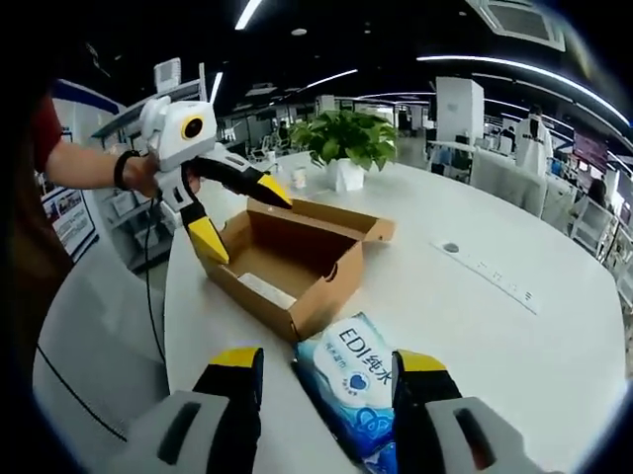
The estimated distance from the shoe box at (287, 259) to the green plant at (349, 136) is 447 mm.
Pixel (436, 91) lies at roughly 3591 mm from the camera.
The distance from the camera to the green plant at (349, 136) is 588 mm.
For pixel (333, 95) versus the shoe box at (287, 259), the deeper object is pixel (333, 95).
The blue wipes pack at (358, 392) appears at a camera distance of 149 mm.
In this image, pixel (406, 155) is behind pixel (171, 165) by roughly 4466 mm.
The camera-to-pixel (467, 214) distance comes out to 538 mm.
